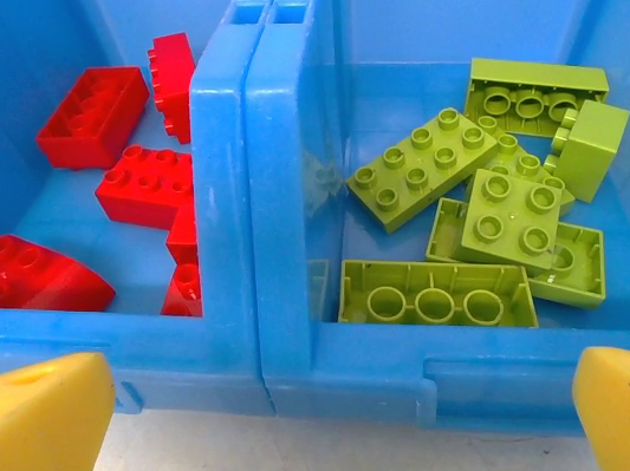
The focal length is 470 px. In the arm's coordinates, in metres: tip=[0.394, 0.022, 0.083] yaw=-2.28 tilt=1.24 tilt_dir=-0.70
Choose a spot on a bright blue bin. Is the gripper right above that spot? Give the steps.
Bright blue bin: pixel (251, 211)
Where the gripper would land: (344, 411)
Gap right in the image ~ -0.018 m
Gap up in the image ~ 0.024 m
Image right, in the arm's axes = (cos(yaw), sin(yaw)) = (cos(-2.28), sin(-2.28)) = (-0.651, -0.759)
Image up, in the arm's axes = (-sin(yaw), cos(yaw)) = (0.759, -0.651)
Move = gap right * image right + gap up * image up = -0.018 * (-0.651, -0.759) + 0.024 * (0.759, -0.651) = (0.030, -0.002) m
Goal = tip + move = (0.394, 0.022) + (0.030, -0.002) = (0.424, 0.020) m
Length of the move = sqrt(0.030**2 + (-0.002)**2) = 0.030 m
Lined up (within 0.02 m)? 0.030 >= 0.02, so no
